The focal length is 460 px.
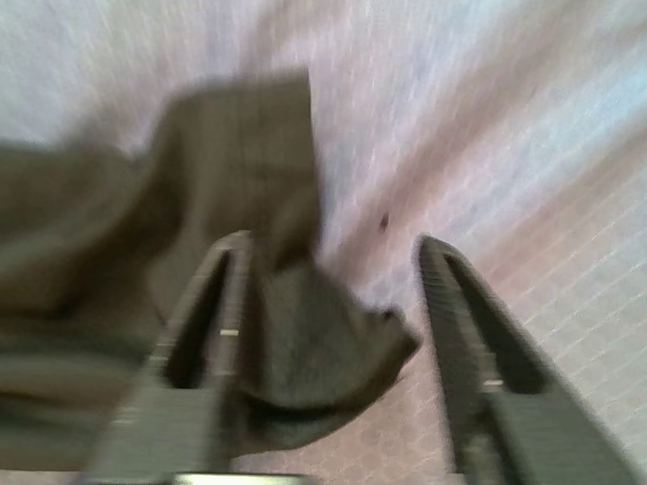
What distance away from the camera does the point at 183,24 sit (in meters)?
0.162

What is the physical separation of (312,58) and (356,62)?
0.015 meters

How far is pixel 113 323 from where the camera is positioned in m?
0.119

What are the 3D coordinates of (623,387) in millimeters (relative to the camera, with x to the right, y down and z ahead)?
(99, 48, 155)

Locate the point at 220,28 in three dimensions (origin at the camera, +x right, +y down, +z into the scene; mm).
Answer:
(-37, -77, 163)

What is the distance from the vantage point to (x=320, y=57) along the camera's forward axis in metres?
0.161

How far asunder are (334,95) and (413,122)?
30 mm

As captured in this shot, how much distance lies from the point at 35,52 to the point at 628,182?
0.693 ft

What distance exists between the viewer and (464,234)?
0.515 ft

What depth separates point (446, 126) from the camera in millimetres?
156

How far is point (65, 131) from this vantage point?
160 millimetres

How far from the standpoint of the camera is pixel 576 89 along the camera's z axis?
161 millimetres

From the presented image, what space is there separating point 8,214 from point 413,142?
4.77 inches

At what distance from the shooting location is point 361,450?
0.162 metres

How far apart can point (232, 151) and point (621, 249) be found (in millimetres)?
129

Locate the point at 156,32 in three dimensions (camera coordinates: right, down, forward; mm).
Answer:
(-60, -75, 162)

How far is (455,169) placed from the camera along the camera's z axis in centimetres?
15.6

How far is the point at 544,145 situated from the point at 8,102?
0.191 m
